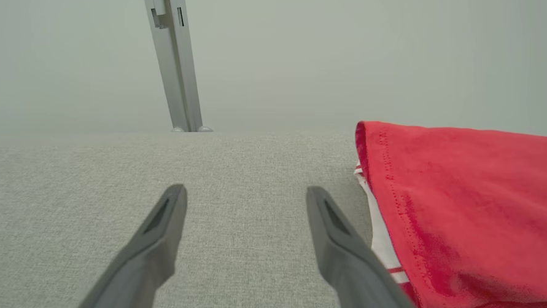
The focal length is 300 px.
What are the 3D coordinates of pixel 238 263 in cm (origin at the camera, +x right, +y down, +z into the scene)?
(-2.6, 8.1, 22.1)

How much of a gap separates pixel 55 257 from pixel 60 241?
0.65 inches

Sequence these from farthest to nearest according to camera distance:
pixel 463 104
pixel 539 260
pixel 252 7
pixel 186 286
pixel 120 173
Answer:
pixel 463 104 > pixel 252 7 > pixel 120 173 > pixel 186 286 > pixel 539 260

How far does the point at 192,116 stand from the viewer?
0.723 m

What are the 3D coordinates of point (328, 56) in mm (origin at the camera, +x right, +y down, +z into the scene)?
(112, -201, 665)

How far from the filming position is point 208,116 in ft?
2.377

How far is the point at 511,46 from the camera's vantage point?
670 mm

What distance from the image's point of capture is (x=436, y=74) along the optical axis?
0.693 m

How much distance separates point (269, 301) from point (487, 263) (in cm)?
12.5

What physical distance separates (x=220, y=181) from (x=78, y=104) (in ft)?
1.913

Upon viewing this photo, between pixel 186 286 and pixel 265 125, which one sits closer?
pixel 186 286

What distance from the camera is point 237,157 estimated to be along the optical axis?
352mm

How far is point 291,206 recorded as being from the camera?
0.276m

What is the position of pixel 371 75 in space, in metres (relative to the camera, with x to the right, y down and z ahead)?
(0.205, -0.165, 0.687)

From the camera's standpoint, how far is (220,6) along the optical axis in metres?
0.610

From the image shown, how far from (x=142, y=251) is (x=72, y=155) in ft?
1.175

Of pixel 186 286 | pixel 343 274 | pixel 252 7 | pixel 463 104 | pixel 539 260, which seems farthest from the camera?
pixel 463 104

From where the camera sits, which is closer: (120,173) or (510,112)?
(120,173)

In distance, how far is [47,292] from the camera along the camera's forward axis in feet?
0.634

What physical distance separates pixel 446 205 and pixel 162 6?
614mm

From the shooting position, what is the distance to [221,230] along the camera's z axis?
248mm

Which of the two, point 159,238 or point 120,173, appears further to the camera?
point 120,173

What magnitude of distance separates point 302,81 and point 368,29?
0.524 feet
